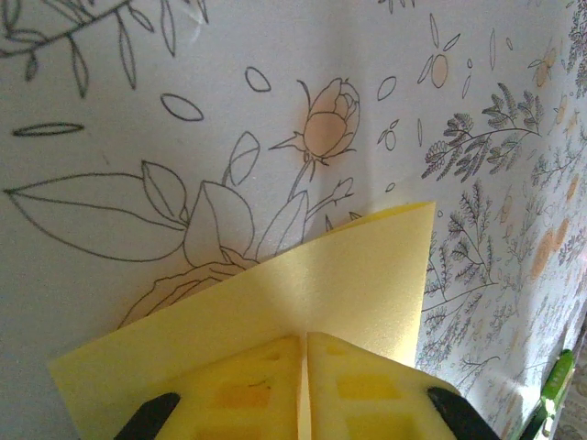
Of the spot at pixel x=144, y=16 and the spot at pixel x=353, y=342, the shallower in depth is the spot at pixel x=144, y=16.
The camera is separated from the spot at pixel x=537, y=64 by fifteen centimetres.
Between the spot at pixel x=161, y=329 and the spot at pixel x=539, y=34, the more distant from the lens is the spot at pixel x=539, y=34.
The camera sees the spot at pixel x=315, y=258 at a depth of nine centimetres.
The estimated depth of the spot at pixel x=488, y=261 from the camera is eighteen centimetres.
